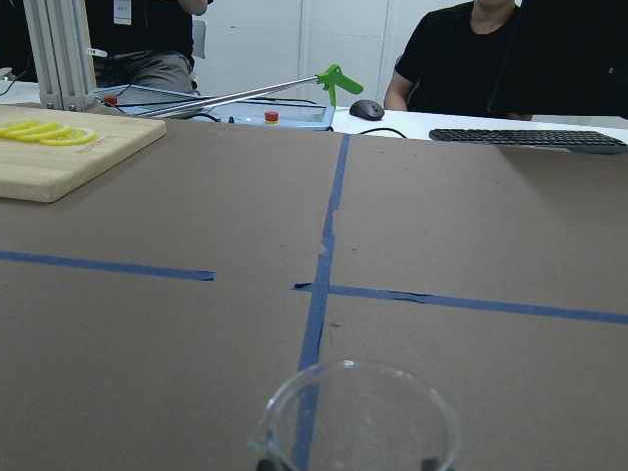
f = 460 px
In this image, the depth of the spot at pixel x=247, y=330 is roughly 26.5 cm.
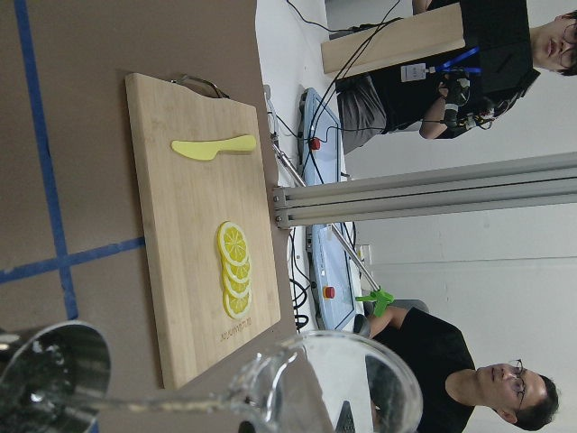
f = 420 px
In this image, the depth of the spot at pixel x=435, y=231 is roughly 245.0 cm.
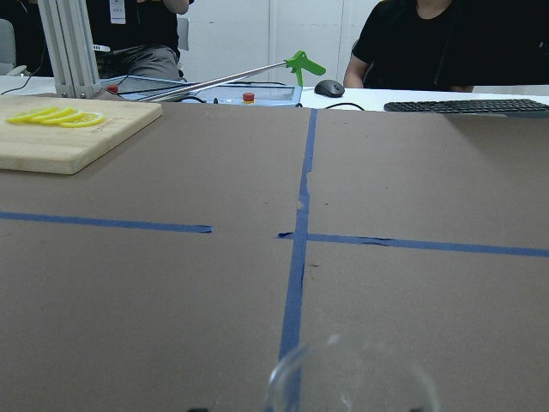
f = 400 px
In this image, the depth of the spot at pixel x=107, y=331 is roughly 22.4 cm.
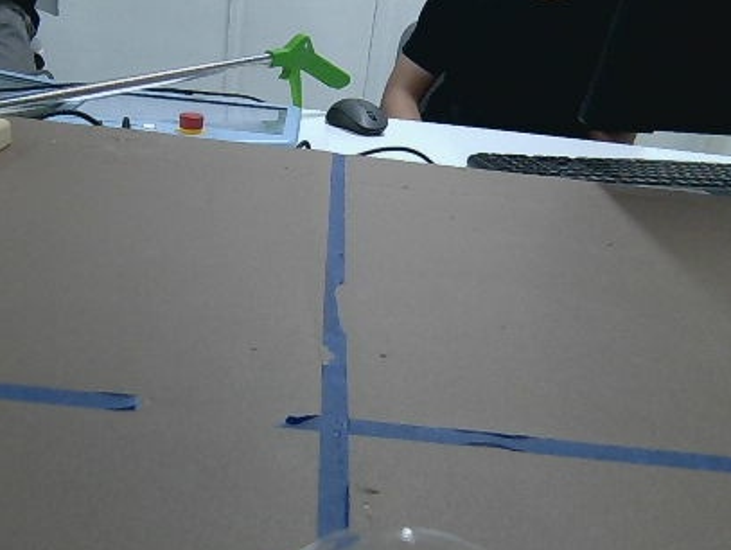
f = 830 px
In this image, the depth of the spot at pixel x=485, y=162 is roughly 108.2 cm.
